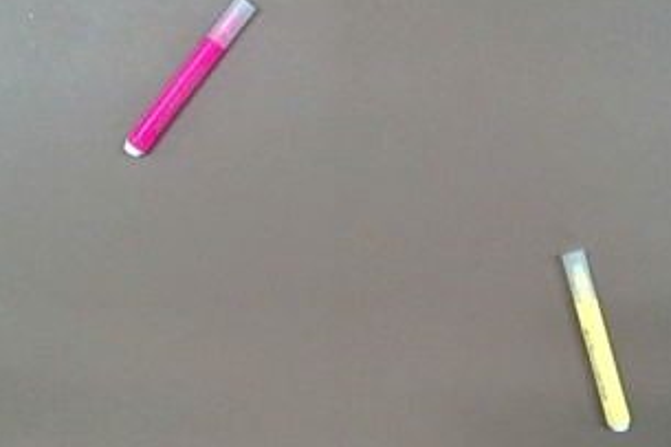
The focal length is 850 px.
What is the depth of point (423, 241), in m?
0.595
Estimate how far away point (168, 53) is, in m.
0.590
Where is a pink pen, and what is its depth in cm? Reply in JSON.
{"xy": [238, 14], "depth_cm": 57.9}
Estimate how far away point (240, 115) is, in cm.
59.2
